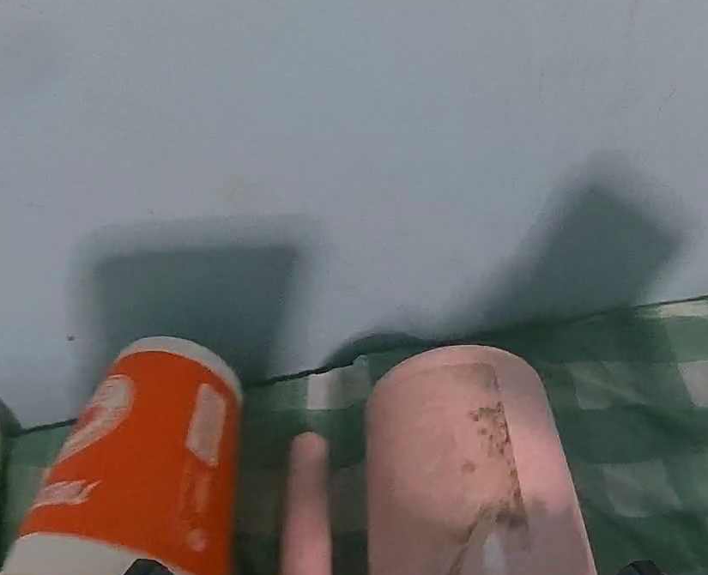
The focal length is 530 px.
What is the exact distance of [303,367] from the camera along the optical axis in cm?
25.8

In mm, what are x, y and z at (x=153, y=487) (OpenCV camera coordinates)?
(-60, 56, 139)

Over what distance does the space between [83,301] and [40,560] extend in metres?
0.12

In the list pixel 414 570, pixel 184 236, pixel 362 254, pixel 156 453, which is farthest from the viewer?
pixel 362 254

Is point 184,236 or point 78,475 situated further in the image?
point 184,236

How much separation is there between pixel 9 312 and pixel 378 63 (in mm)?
178

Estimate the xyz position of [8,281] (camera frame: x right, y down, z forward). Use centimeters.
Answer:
(-14.2, -1.1, 18.5)

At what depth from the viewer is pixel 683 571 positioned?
163 mm

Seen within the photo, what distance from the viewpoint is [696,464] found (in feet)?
0.65

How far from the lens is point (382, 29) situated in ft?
0.50

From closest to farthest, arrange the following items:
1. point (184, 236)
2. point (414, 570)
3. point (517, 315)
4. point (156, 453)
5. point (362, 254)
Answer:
1. point (414, 570)
2. point (156, 453)
3. point (184, 236)
4. point (362, 254)
5. point (517, 315)

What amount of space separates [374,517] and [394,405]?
0.04 meters

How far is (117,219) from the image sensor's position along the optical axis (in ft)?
0.59

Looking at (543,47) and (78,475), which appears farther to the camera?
(543,47)

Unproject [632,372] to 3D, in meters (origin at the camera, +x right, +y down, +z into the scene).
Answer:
(0.140, 0.038, 0.237)

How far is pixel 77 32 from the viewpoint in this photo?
0.429ft

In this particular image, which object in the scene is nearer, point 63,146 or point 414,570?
point 414,570

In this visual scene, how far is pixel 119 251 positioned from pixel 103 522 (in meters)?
0.10

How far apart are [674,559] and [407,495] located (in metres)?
0.13

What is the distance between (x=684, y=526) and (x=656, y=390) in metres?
0.07

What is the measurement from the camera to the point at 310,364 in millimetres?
258

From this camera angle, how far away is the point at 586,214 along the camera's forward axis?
0.22 m

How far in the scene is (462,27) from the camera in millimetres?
155
